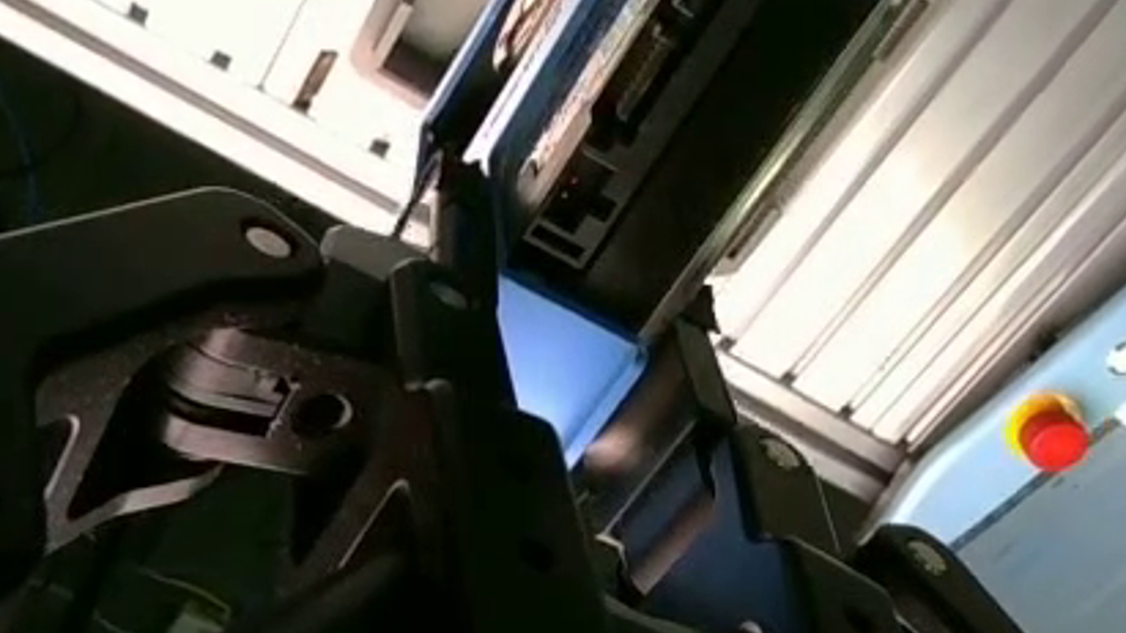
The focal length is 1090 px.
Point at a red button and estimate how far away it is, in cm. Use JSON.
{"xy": [1053, 439], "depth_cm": 51.0}
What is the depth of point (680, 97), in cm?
12.9
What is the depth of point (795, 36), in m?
0.12
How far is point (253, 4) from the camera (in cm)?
46.9
